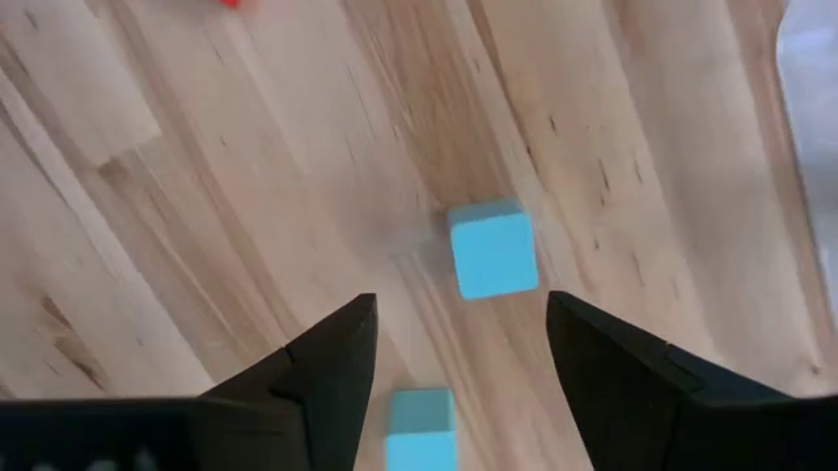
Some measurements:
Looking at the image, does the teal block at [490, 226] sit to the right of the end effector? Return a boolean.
true

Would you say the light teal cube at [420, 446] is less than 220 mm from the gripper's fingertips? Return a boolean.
true

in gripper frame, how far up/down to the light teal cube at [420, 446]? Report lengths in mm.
89 mm down

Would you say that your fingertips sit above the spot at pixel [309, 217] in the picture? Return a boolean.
false

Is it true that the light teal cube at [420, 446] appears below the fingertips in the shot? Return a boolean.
true

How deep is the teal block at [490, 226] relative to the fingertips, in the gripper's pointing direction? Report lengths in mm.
48 mm

